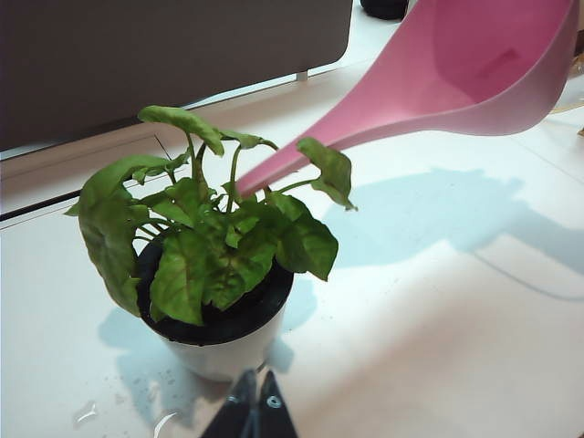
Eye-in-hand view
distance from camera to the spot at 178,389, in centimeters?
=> It's 40.4 cm away.
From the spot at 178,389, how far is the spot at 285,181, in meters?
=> About 0.328 m.
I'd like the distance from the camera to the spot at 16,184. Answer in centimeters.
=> Close to 60.1 cm.
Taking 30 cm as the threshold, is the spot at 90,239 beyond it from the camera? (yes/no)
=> no
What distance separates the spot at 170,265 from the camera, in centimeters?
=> I'd say 24.8 cm.
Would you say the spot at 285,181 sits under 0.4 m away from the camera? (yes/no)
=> no
